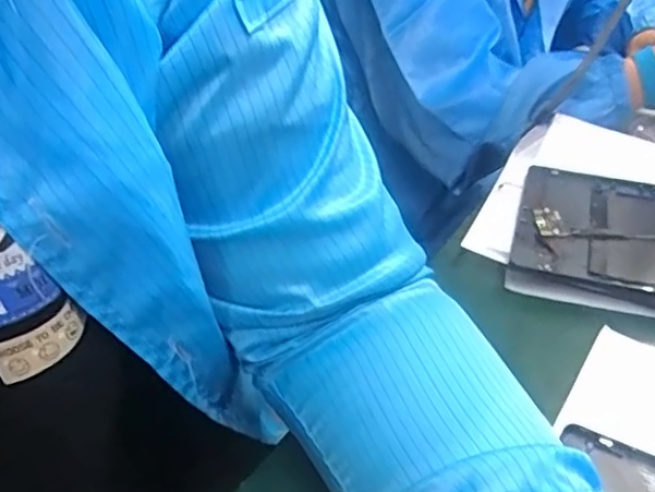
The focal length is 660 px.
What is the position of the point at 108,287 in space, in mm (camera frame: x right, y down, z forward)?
(-92, 18, 280)

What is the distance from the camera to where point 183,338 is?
1.064 feet

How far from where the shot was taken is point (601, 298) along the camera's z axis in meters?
0.457

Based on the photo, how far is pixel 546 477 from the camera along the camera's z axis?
264mm

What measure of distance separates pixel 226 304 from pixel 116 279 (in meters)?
0.072

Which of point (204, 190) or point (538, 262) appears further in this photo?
point (538, 262)

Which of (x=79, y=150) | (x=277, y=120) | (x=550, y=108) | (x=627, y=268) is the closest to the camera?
(x=79, y=150)

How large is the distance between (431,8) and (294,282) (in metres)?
0.429

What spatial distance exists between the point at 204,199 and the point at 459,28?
1.453 ft

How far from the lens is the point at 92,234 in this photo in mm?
261

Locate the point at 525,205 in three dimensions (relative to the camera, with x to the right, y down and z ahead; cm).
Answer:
(16.6, -3.3, 54.6)

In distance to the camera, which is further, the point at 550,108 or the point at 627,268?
the point at 550,108

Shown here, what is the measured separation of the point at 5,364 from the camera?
0.264m

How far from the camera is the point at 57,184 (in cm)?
24.3

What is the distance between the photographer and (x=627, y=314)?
1.475 ft

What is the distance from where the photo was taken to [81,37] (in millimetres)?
227

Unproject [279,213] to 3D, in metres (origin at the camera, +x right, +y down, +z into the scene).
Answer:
(-0.022, -0.015, 0.310)

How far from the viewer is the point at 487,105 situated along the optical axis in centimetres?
63.8

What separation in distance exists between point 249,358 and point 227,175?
0.344 ft

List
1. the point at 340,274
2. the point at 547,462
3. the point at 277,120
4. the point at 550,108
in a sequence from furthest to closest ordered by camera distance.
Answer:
the point at 550,108
the point at 340,274
the point at 277,120
the point at 547,462

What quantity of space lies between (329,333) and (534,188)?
310mm

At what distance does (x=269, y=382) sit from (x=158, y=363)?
0.065 metres

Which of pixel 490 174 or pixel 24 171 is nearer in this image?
pixel 24 171
